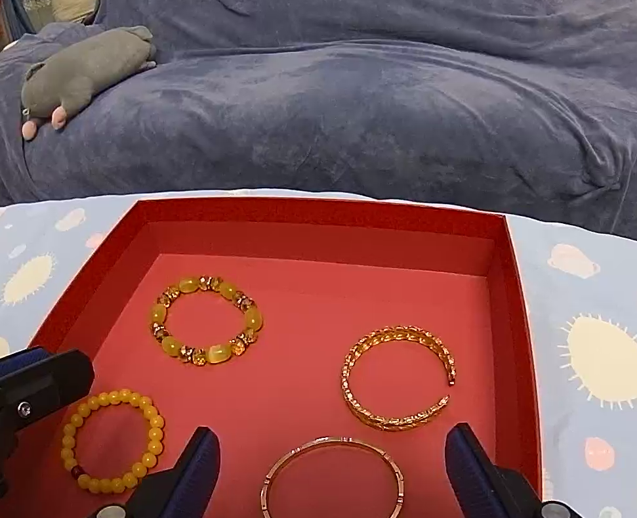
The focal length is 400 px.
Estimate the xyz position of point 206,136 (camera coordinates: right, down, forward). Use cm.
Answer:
(-21.3, -24.2, 74.6)

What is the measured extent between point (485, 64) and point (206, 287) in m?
0.778

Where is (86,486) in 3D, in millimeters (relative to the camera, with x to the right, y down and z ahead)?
(-119, 107, 156)

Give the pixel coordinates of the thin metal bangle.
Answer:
(332, 495)

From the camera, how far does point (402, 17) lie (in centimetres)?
88.6

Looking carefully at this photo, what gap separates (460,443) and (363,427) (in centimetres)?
8.6

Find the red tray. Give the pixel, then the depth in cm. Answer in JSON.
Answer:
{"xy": [518, 311], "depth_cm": 16.6}

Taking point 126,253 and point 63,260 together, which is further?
point 63,260

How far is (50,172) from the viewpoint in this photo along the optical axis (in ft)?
2.783

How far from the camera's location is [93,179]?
0.831 m

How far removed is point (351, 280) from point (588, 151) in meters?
0.602

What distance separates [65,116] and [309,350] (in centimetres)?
96.8

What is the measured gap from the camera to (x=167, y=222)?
27.0 cm

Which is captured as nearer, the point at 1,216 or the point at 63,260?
the point at 63,260

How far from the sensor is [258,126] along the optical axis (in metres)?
0.717

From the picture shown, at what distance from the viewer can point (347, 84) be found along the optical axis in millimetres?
708

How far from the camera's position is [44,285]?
29.0cm

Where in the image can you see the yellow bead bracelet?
(113, 440)

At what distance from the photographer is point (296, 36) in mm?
993

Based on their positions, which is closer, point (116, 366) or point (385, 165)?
point (116, 366)
